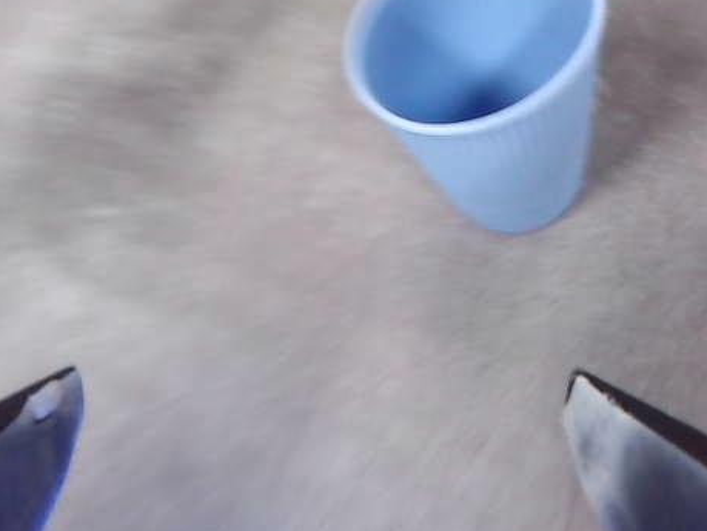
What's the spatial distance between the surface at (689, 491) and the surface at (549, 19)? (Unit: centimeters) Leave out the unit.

19.6

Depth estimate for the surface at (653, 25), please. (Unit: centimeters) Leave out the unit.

32.1

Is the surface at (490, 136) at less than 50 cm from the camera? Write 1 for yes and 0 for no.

1

